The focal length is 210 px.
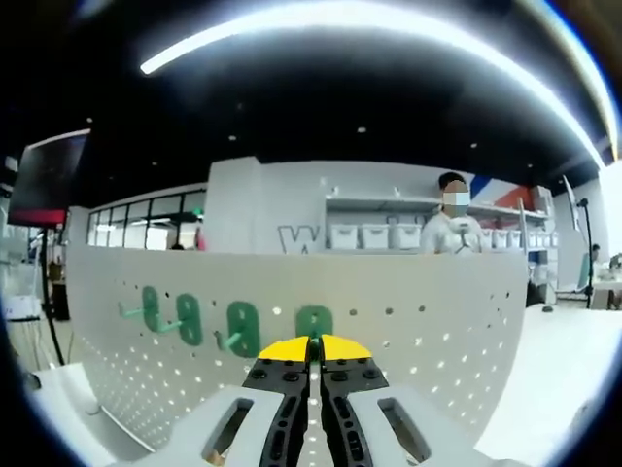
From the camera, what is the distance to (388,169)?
2.72m

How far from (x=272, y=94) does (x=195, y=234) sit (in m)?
1.94

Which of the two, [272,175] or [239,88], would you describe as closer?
[239,88]

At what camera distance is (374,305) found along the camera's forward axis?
13.1 centimetres

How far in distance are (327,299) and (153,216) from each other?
15.781 feet

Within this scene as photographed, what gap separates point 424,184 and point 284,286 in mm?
3125

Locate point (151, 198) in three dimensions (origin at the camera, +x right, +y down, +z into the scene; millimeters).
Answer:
(-3641, -926, 3436)

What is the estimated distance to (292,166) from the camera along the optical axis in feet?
9.23

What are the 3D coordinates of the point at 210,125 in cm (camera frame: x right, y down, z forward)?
(-130.6, -144.2, 203.2)

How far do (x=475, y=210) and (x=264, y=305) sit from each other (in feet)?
9.61

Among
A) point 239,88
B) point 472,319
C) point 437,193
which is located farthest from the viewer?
point 437,193

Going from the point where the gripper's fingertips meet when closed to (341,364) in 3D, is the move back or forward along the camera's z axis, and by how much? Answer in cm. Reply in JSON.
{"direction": "back", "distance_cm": 5.1}

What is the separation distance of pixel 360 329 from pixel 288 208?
2.69 m

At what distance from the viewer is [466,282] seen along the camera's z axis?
0.424ft

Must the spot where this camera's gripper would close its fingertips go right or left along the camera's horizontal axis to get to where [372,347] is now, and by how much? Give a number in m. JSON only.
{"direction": "right", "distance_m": 0.029}

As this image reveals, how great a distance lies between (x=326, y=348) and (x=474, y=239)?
55.43 inches

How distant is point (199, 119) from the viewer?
189.6cm

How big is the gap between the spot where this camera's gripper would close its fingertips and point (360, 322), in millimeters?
19

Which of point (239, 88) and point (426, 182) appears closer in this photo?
point (239, 88)

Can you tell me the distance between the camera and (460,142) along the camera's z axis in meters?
2.08

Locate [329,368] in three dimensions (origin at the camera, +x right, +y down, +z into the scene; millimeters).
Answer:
(6, 54, 75)

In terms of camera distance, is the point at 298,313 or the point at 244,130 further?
the point at 244,130

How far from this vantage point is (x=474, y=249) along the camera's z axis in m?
1.04

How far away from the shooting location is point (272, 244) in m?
2.69

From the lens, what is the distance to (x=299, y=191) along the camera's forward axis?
2762 mm

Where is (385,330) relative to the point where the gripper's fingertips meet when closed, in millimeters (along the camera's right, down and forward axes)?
(38, 7, 1)

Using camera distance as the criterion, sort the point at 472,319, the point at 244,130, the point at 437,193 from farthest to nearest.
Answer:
the point at 437,193 → the point at 244,130 → the point at 472,319
